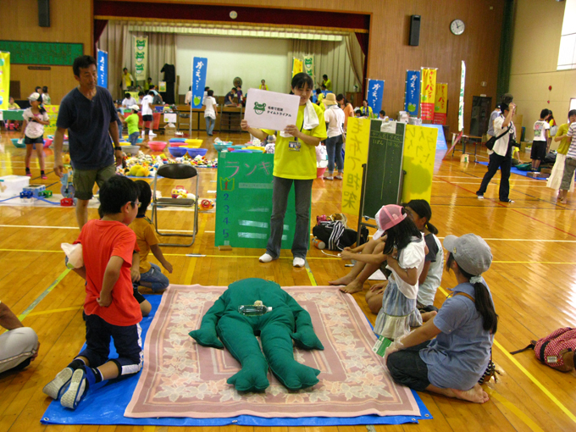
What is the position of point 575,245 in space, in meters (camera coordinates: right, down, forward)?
(3.63, 0.37, 6.12)

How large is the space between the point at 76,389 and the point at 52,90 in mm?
17995

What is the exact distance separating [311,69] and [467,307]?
17.6m

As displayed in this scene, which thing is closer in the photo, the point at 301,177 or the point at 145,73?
the point at 301,177

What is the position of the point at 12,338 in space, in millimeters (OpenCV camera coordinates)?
(-1550, 688, 2725)

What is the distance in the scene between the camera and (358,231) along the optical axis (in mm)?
5070

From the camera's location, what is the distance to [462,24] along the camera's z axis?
18562 millimetres

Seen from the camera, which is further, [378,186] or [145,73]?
[145,73]

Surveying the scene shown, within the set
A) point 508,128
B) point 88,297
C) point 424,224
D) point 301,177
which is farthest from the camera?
point 508,128

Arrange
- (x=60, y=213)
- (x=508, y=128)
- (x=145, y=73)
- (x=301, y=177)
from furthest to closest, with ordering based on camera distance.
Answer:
1. (x=145, y=73)
2. (x=508, y=128)
3. (x=60, y=213)
4. (x=301, y=177)

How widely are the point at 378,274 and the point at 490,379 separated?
1.78 metres

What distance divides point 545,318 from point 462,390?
163 centimetres

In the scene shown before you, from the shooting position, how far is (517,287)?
180 inches

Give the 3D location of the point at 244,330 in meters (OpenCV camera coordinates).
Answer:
(-0.27, 0.72, 3.05)

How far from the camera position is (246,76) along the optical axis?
22.8m

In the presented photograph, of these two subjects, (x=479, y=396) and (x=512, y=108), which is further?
(x=512, y=108)

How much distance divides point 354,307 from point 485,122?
1858cm

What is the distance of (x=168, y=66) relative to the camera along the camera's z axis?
71.5ft

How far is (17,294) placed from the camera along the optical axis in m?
3.84

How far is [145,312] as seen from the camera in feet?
11.6

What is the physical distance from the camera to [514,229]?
673 cm

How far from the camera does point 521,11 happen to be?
18250 mm

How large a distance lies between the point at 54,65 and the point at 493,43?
16.6 metres
